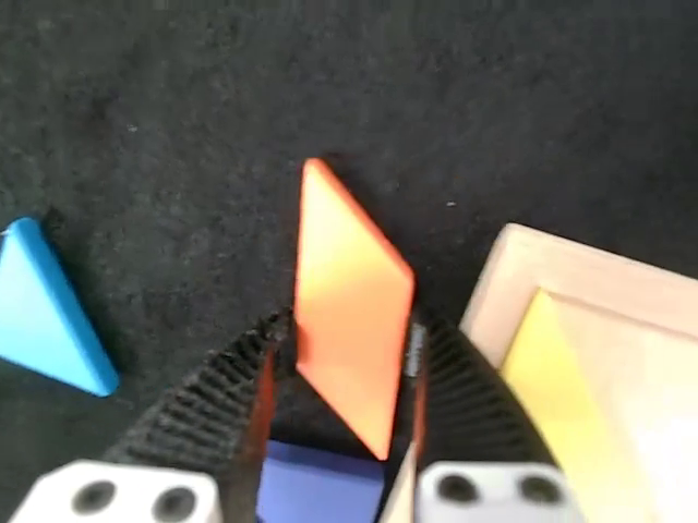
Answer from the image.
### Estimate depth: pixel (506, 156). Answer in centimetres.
10.2

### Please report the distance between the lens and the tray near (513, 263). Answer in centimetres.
10.7

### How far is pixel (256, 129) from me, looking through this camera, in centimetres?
10.4

